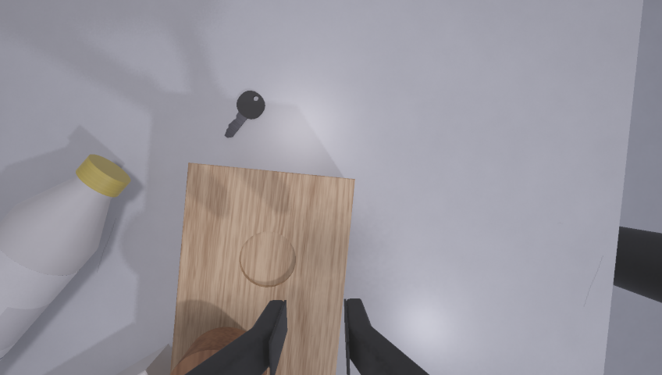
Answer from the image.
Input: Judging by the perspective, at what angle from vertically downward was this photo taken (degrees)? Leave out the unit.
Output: 3
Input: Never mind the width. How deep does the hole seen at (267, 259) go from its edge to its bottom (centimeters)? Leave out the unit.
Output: 0.4
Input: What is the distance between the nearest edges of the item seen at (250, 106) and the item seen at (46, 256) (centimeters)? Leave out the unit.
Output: 7.2
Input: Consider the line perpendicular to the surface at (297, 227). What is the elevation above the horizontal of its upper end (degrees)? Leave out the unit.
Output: 90
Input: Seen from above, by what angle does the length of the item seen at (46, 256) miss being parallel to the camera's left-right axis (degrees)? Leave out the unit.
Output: 49
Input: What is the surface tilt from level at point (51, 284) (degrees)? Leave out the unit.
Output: 68
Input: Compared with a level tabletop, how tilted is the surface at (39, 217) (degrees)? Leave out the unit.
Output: 24
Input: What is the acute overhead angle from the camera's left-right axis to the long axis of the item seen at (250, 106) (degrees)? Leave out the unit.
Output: 52
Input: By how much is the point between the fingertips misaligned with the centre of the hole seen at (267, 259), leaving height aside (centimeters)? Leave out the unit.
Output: 2.9
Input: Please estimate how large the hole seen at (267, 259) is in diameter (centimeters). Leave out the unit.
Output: 3.2
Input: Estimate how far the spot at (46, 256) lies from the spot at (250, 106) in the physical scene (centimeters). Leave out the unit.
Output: 16.4
